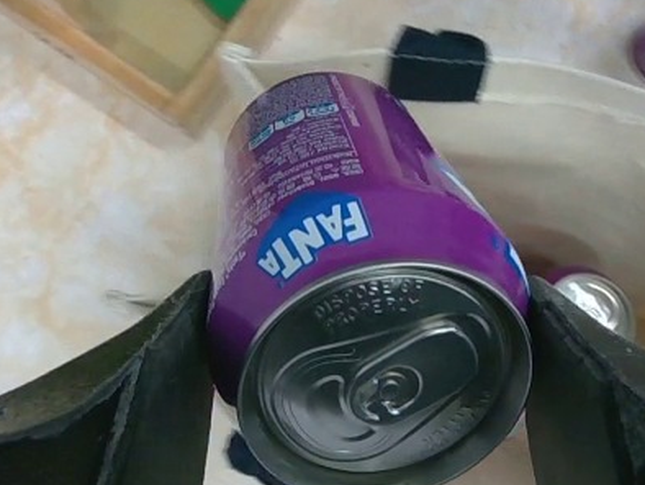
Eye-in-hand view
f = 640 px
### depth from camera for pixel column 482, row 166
about 335 mm

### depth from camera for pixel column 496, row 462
about 387 mm

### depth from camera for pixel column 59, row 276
about 480 mm

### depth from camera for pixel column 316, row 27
about 495 mm

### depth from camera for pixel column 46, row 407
about 80 mm

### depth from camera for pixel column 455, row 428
about 124 mm

